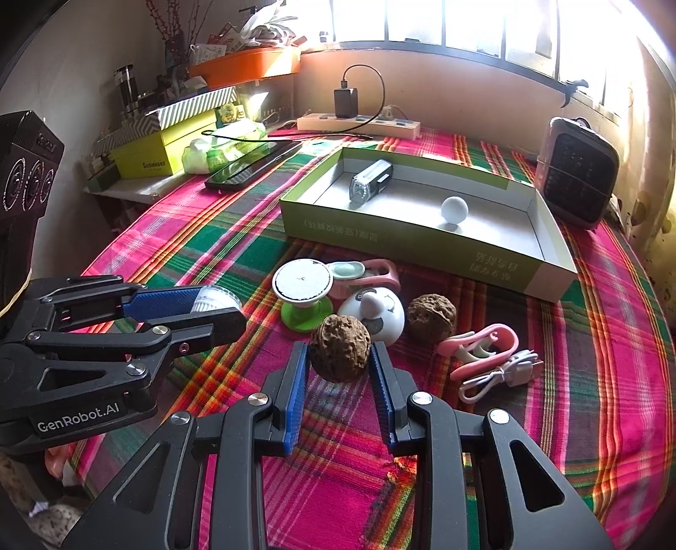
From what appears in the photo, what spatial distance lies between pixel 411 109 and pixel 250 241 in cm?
53.4

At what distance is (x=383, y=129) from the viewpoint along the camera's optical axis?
42.3 centimetres

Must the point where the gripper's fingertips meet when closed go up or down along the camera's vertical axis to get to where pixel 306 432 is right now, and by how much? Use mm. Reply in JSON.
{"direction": "down", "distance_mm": 38}

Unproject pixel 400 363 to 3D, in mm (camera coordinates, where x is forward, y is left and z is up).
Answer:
(139, -36, -45)

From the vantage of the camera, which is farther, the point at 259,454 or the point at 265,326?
the point at 265,326

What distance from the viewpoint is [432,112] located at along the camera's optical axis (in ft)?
1.58

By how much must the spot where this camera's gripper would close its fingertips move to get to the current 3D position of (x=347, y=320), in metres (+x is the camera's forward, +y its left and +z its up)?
(-0.018, -0.004, 0.021)

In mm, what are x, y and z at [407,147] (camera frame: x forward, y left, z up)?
(382, -119, 229)

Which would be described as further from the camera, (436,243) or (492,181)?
(492,181)

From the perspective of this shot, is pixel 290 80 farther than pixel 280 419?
Yes

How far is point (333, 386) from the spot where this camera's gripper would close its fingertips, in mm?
19

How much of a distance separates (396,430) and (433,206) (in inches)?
9.10

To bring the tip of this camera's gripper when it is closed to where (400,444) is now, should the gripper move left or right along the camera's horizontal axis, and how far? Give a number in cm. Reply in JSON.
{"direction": "right", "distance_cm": 1.8}

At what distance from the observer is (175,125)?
33.5 centimetres

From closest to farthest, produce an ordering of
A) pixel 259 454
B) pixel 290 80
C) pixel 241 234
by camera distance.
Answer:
pixel 259 454, pixel 241 234, pixel 290 80

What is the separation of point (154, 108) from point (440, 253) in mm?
1034

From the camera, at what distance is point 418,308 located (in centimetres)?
14.0

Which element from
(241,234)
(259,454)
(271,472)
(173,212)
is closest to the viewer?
(259,454)

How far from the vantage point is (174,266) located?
0.21m

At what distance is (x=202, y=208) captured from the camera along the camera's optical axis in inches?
10.82

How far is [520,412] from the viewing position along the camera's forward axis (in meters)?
0.11

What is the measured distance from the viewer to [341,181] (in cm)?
28.6

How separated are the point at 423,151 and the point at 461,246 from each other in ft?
0.94

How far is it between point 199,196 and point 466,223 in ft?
1.06

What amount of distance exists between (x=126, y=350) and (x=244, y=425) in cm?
5.3

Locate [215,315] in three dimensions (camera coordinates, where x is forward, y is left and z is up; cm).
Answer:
(11.3, 5.7, -1.5)

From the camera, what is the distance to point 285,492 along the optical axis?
93 mm
